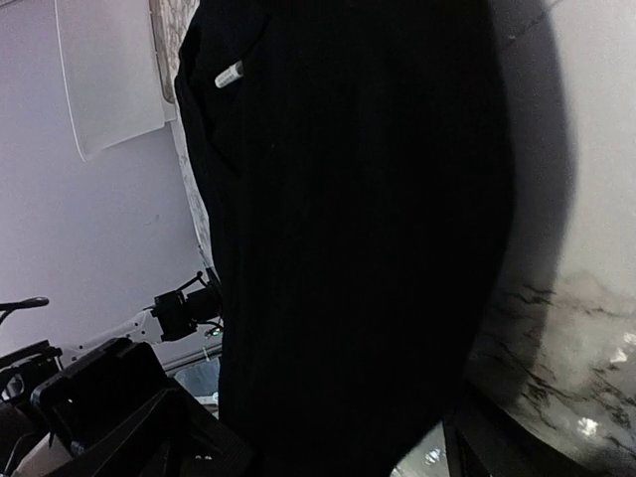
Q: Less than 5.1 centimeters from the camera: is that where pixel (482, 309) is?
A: no
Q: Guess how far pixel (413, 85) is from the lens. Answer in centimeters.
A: 6.4 centimeters
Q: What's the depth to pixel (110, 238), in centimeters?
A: 72.3 centimeters
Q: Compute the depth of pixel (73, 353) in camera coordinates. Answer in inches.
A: 16.7 inches
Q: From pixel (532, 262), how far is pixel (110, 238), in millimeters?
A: 842 millimeters
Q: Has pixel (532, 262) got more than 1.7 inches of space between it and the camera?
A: yes
